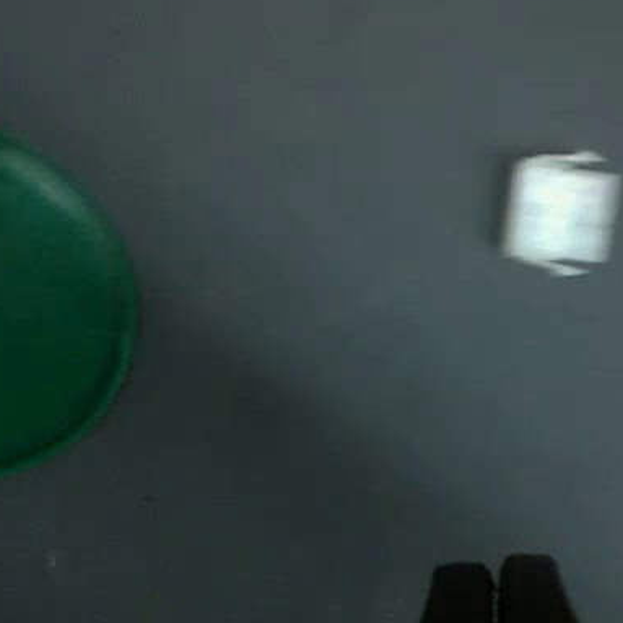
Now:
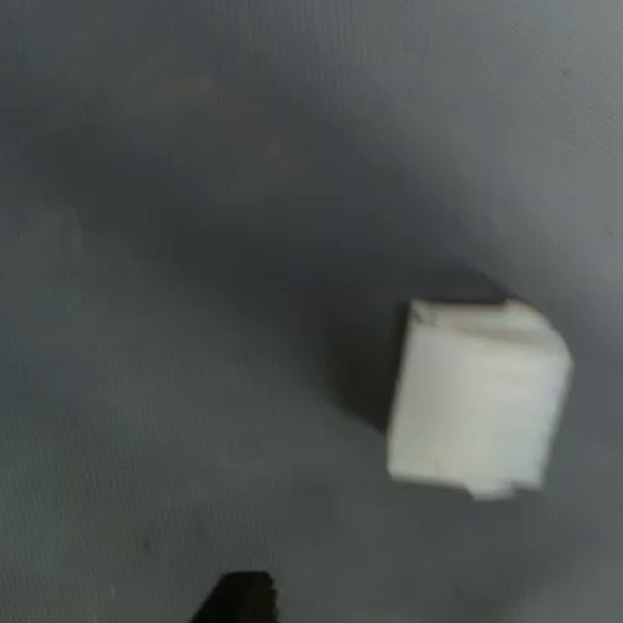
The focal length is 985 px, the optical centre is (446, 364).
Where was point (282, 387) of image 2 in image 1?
[439, 215]
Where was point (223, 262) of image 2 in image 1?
[406, 132]
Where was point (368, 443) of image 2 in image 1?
[491, 253]
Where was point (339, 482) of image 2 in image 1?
[473, 282]
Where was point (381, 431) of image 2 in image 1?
[495, 247]
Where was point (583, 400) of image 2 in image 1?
[622, 219]
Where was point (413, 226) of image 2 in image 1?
[517, 106]
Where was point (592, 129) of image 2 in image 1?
[617, 43]
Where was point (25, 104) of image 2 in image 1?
[300, 38]
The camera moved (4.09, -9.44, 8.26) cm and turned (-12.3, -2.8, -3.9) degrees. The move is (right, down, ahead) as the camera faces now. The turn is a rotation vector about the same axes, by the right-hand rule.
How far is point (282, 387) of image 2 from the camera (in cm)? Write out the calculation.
Match in image 1: (439, 215)
Lens distortion: small
Without the rotation = (439, 215) rotated by (12.3, 2.8, 3.9) degrees = (507, -11)
Disparity in y = -11 - 387 = -398 px
Pixels from centre = -11 - 364 = -375 px
Depth = (focal length × move down - pixels from centre × move ahead) / disparity = (985 × (-9.44) - (-375) × 8.26) / (-398) = (-9298.4 - (-3097.5)) / (-398) = -6200.9 / (-398) = 15.6 cm
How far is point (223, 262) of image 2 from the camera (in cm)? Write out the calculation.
Match in image 1: (406, 132)
Lens distortion: small
Without the rotation = (406, 132) rotated by (12.3, 2.8, 3.9) degrees = (478, -107)
Disparity in y = -107 - 262 = -369 px
Pixels from centre = -107 - 364 = -471 px
Depth = (focal length × move down - pixels from centre × move ahead) / disparity = (985 × (-9.44) - (-471) × 8.26) / (-369) = (-9298.4 - (-3890.46)) / (-369) = -5407.94 / (-369) = 14.7 cm
